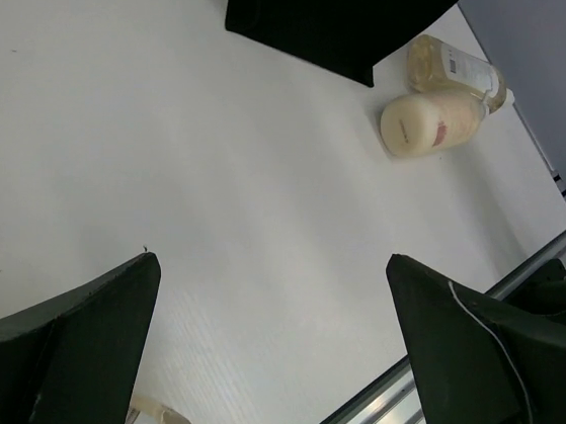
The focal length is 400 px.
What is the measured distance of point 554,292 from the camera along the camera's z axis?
50.2 centimetres

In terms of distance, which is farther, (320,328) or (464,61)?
(464,61)

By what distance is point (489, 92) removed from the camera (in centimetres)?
57.9

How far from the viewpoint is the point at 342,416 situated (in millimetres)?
382

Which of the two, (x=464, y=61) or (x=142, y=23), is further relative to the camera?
(x=464, y=61)

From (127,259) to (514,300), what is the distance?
49.5 centimetres

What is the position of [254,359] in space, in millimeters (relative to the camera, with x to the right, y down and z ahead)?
(-26, 136, 363)

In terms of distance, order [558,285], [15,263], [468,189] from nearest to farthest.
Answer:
[15,263] → [558,285] → [468,189]

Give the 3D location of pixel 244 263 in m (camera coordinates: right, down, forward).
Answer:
(-0.038, 0.050, 0.386)

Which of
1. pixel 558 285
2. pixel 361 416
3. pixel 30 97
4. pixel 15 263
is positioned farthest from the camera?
pixel 558 285

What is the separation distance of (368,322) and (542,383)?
0.379 m

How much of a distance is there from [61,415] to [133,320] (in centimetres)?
4.0

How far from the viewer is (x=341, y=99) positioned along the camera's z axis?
510mm

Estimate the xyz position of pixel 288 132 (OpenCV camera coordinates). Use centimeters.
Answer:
(0.6, -9.2, 45.7)

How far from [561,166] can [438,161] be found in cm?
35.7

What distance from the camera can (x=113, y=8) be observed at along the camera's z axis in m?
0.408

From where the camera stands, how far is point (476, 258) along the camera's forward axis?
53.2 centimetres

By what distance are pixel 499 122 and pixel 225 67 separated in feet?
1.553

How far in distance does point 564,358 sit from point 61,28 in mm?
454

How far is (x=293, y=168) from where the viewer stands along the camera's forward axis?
17.52 inches

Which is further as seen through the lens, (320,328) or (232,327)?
(320,328)

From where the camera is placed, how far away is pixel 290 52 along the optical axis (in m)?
0.490

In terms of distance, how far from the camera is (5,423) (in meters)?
0.067
